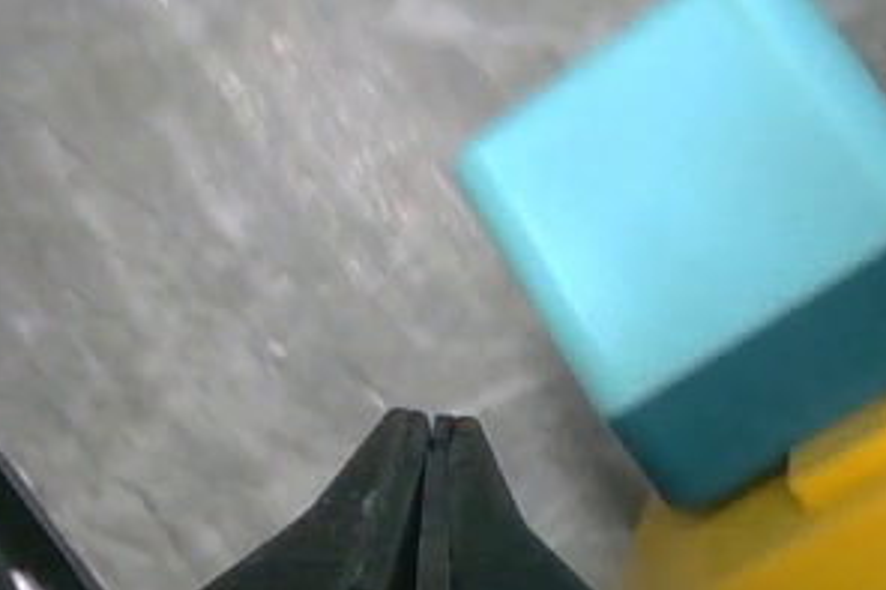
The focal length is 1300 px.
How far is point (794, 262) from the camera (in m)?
0.12
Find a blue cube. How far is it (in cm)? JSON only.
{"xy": [713, 202], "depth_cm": 12.4}
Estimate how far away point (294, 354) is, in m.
0.18
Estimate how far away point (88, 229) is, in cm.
18.7
